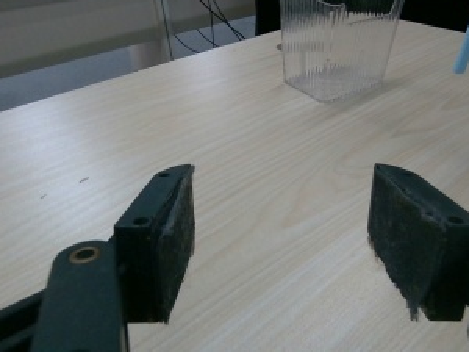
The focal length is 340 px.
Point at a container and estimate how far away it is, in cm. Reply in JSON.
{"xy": [340, 36], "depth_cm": 33.5}
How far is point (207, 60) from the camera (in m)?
0.498
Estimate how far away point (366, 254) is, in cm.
21.7
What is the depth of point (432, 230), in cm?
7.2
